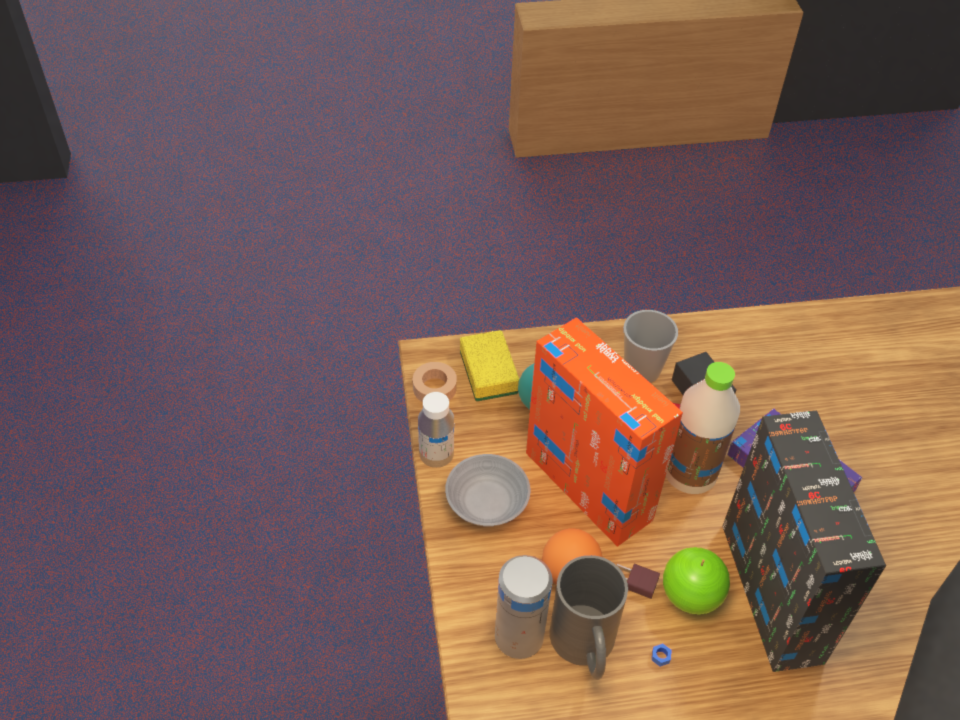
the box near (600, 430) distance from lens:
114 cm
the plug near (641, 580) distance from lens:
120 cm
the bowl near (487, 489) distance from lens:
128 cm
